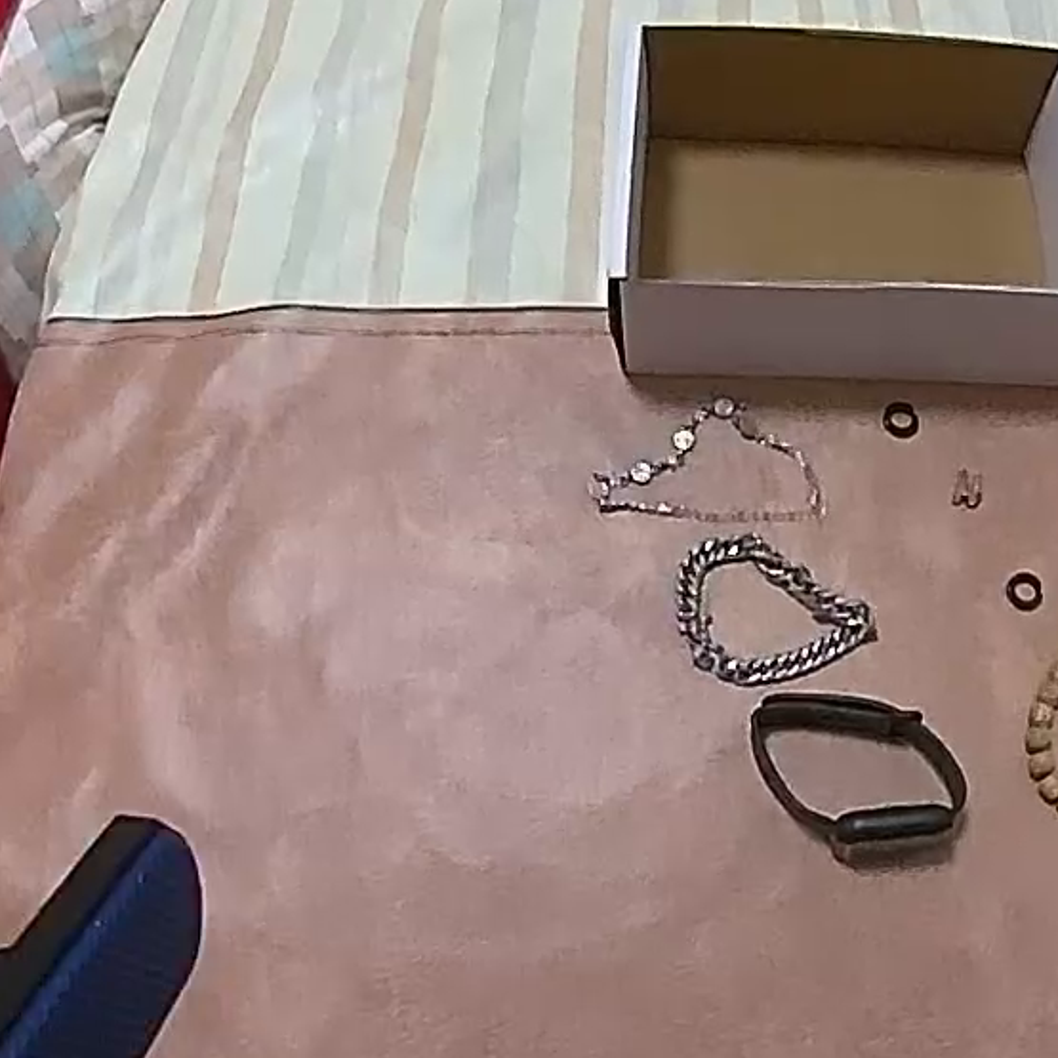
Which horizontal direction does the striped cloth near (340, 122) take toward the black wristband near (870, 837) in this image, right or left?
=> right
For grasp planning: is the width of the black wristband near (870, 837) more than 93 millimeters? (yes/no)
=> No
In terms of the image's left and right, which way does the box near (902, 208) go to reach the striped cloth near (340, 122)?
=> left
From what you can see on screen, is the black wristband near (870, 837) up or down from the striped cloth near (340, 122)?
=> down
